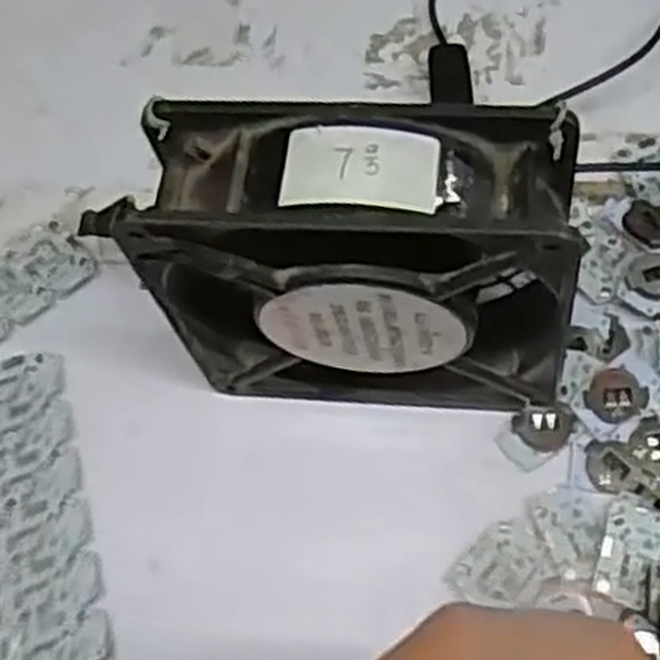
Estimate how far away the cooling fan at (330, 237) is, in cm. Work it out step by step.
Opposite edges: (77, 230), (584, 252)
Physical span: about 15.5 cm
Apparent span = sqrt((584 - 77)^2 + (252 - 230)^2) = 507 px
Focal length: about 970 px
Depth = focal length * physical span / apparent span = 970 * 15.5 / 507 = 29.7 cm
